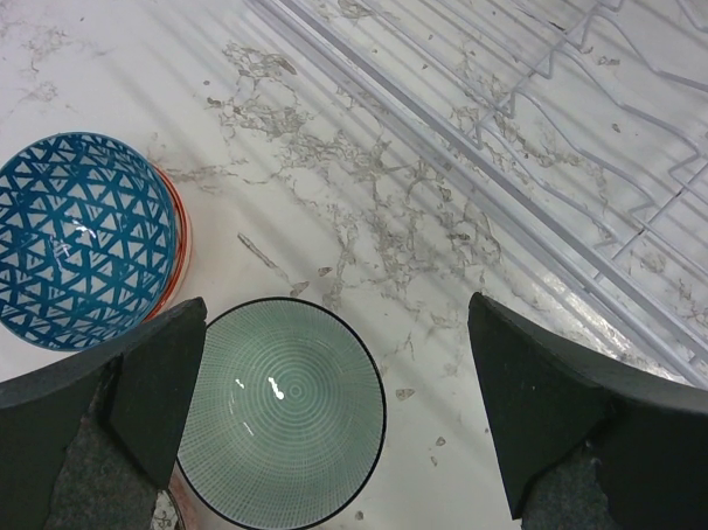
Q1. how much distance between gripper fingers and the blue lattice bowl near (75, 223)
Answer in centimeters. No need to be exact.
A1. 22

Q2. Can you tell me the distance from the gripper's fingers to the dish rack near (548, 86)? Answer in centimeters. No need to be exact.
A2. 24

Q3. How far are the tips of the gripper jaws from the green bowl near (285, 430)? Answer in centimeters. No need to be exact.
A3. 15

